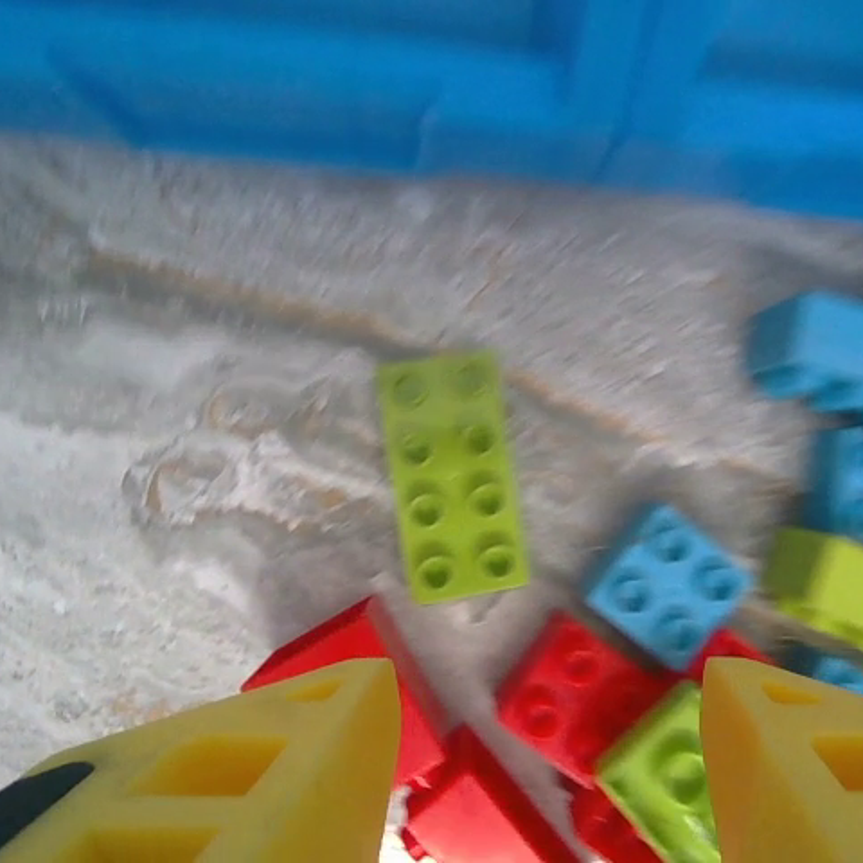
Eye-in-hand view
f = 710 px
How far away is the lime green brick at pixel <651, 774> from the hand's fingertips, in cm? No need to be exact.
About 9 cm.

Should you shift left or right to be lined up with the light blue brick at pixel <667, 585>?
Looks like right.

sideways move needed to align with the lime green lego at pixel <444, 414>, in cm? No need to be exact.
Best guess: 3 cm left.

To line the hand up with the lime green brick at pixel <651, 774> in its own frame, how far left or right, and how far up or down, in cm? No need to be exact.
Shift 2 cm right and 7 cm down.

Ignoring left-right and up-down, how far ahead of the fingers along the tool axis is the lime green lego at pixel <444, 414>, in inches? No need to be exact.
Roughly 4 in.

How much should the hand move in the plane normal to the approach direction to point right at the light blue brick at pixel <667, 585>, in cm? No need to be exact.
Shift 3 cm right and 4 cm down.

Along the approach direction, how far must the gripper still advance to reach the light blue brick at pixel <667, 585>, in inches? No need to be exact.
Still 3 in.

